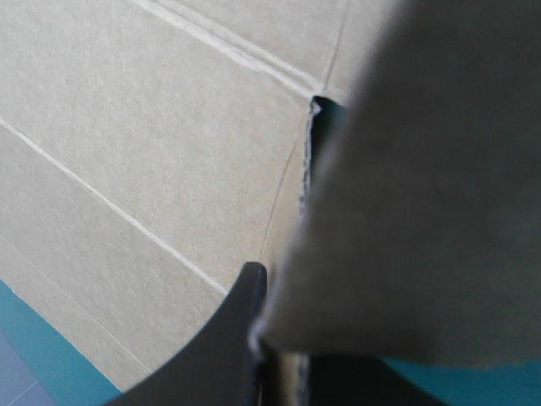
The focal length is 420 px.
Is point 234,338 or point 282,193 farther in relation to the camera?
point 282,193

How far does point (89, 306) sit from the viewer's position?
12.60 inches

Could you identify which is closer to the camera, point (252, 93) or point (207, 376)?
point (207, 376)

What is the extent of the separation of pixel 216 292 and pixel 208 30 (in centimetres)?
11.7

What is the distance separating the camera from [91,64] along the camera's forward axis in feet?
0.514

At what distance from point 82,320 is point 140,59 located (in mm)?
275

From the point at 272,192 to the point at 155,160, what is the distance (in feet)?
0.181

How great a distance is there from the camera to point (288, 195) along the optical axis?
13.5 centimetres

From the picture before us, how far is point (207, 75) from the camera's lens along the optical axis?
129mm

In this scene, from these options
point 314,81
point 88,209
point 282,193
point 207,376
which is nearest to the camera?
point 207,376

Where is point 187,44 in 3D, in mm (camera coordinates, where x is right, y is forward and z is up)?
(-25, 127, 48)

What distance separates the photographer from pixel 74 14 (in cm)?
14.7

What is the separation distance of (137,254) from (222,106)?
0.118m

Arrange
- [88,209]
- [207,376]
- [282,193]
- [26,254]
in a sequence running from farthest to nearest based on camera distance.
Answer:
1. [26,254]
2. [88,209]
3. [282,193]
4. [207,376]

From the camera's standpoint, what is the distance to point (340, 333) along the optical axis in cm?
8.6

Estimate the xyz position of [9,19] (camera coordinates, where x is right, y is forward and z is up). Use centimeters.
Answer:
(-10.8, 17.2, 7.6)

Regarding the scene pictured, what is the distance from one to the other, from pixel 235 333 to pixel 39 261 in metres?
0.306

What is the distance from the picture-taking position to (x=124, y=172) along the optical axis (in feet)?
0.605

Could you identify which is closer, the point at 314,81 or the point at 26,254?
the point at 314,81

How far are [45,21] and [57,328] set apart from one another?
1.085ft

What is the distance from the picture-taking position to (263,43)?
0.112 meters

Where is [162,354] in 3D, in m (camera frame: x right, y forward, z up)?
(-0.069, 0.278, -0.096)

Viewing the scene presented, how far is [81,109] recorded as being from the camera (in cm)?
17.7
